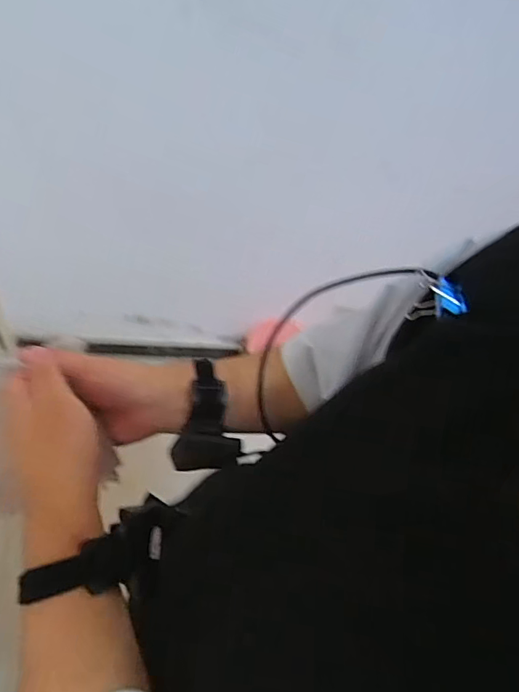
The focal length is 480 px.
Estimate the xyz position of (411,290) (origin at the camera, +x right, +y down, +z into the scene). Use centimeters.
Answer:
(13.2, -4.8, 41.2)

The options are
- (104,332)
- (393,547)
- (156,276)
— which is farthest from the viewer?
(104,332)

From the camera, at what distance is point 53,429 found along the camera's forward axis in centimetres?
35.8

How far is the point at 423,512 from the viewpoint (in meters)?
0.546

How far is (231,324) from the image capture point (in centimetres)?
167.4

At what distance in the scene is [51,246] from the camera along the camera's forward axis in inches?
50.40

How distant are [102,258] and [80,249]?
67 millimetres

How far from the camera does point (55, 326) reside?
1.554m

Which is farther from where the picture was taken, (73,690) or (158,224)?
(158,224)

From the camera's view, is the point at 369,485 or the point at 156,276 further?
the point at 156,276

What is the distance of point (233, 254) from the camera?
4.679 ft

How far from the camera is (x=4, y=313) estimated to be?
1.458 m

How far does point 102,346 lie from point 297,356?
130.8 cm

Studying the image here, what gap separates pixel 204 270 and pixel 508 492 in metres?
1.097

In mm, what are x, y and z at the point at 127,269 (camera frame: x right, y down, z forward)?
(-383, -222, 1403)

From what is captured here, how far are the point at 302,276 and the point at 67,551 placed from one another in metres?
1.295

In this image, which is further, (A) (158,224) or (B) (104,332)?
(B) (104,332)

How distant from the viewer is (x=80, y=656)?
30.5 cm

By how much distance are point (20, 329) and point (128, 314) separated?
0.333m

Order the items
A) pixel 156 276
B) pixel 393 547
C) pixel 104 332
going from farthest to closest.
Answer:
pixel 104 332, pixel 156 276, pixel 393 547

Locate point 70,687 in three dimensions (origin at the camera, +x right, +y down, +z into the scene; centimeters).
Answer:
(-11.6, 21.0, 29.3)

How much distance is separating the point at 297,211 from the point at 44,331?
2.933ft

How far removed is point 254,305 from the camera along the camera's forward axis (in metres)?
1.611
